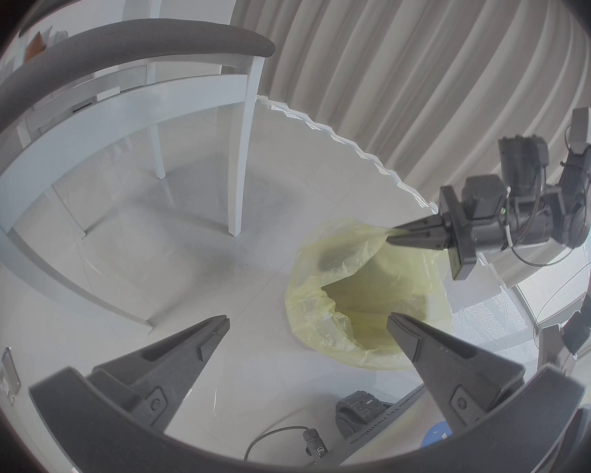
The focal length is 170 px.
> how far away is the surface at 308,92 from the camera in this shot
It's 1120 mm away.
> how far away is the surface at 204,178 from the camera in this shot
It's 585 mm away.
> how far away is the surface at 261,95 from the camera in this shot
It's 1304 mm away.
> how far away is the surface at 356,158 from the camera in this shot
It's 1082 mm away.
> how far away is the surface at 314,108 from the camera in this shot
It's 1157 mm away.
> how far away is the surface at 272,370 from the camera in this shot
It's 326 mm away.
